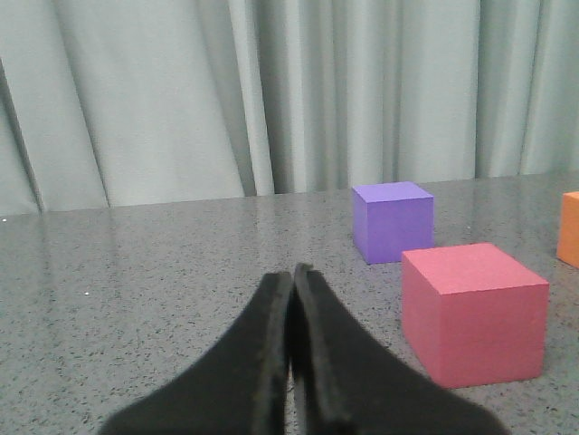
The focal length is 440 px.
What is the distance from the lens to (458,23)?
2.022 feet

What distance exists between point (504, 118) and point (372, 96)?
200 millimetres

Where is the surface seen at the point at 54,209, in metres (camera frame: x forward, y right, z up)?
(0.652, -0.343, -0.018)

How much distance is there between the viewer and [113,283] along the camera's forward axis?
1.334 feet

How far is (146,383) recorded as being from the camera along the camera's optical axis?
10.58 inches

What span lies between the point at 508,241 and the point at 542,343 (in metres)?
0.211

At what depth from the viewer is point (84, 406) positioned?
0.831 ft

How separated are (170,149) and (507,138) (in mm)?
498

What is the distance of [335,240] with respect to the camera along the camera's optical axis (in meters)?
0.469

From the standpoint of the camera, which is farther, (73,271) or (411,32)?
(411,32)

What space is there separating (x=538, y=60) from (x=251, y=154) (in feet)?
1.437

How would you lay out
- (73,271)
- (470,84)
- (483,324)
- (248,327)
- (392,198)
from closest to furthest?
(248,327) < (483,324) < (392,198) < (73,271) < (470,84)

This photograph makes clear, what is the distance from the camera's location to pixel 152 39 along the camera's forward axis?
1.985 ft

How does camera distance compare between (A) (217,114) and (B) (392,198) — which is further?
(A) (217,114)

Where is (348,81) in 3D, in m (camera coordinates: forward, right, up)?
(0.650, 0.086, 0.170)

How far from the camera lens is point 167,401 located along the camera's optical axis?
0.061 metres

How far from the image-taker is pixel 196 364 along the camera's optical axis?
0.072 metres

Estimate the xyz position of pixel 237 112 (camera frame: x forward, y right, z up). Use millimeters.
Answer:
(659, -78, 125)

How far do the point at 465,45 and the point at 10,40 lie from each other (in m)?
0.608

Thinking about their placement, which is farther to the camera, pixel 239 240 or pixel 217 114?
pixel 217 114

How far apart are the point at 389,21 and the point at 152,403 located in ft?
2.166

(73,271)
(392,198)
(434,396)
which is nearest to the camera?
(434,396)

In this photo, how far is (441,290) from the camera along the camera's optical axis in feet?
0.776
